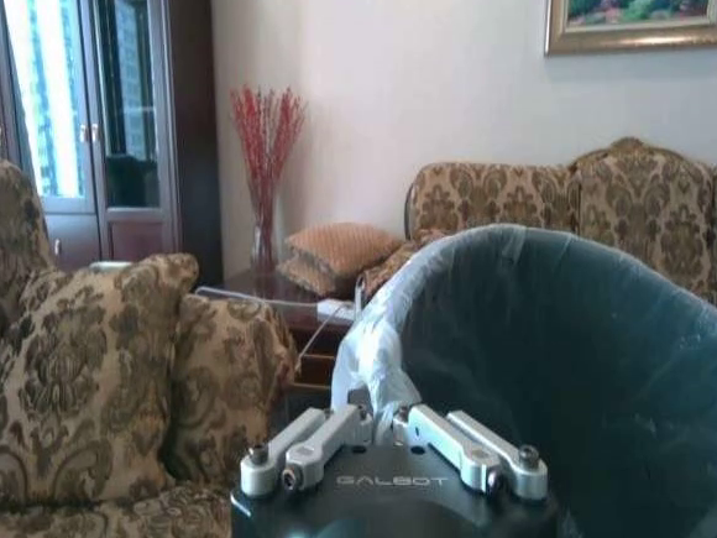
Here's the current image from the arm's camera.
[INFO] point column 63, row 34 distance from viewpoint (feet): 6.7
[INFO] point column 245, row 194 range from camera (feet): 7.7
[INFO] point column 123, row 413 range from camera (feet): 2.5
[INFO] viewer distance to point column 632, row 27 (feet): 6.2
[INFO] distance camera to point column 459, row 113 (feet): 6.8
